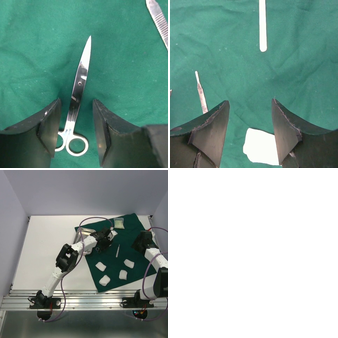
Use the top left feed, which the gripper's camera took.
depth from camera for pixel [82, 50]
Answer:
135 millimetres from the camera.
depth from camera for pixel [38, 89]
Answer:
144 millimetres from the camera.
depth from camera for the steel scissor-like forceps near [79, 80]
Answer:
142 millimetres from the camera.
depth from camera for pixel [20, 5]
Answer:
125 millimetres from the camera.
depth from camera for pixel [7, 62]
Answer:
138 millimetres from the camera.
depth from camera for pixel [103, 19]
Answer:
128 millimetres from the camera.
